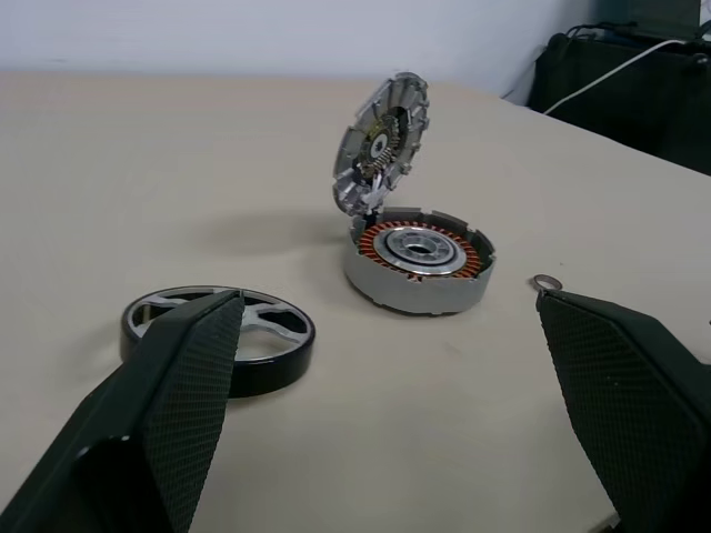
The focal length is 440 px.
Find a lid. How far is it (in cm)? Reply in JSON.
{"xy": [379, 147], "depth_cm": 27.0}
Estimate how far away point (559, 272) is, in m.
0.319
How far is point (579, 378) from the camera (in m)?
0.086
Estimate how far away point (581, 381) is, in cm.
8.5
